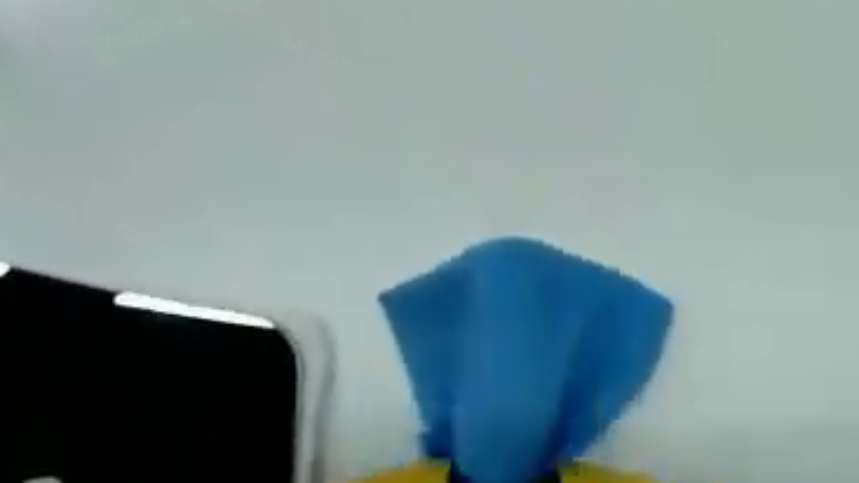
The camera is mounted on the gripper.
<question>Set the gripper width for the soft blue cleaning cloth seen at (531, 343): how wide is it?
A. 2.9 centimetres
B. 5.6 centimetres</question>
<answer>B</answer>
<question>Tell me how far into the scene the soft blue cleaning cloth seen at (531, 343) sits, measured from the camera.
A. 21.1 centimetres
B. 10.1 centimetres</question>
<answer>B</answer>
